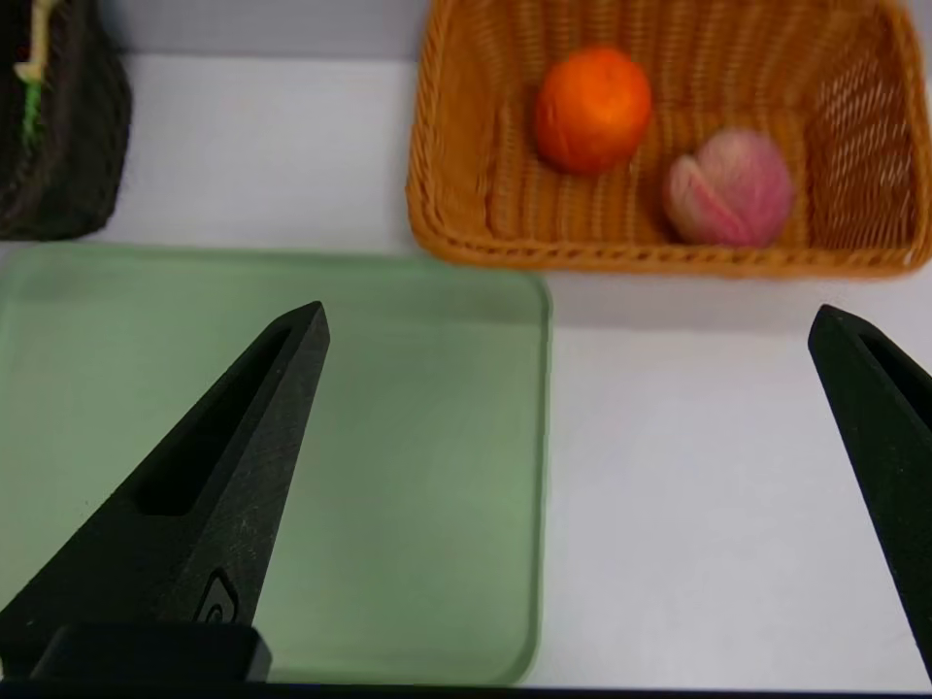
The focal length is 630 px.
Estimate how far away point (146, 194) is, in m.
0.458
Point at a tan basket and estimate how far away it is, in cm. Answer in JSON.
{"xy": [798, 69], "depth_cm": 42.4}
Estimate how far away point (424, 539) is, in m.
0.387
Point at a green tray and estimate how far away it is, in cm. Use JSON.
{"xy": [401, 598], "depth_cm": 37.8}
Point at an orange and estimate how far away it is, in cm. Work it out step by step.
Location: (595, 98)
Opposite edges: (593, 48), (593, 173)
Size in the image = 173 - 48 = 125 px
Actual size ≈ 7.3 cm
Depth = focal length · actual size / size in the image = 630 · 7.3 / 125 = 36.8 cm
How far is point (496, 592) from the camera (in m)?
0.378
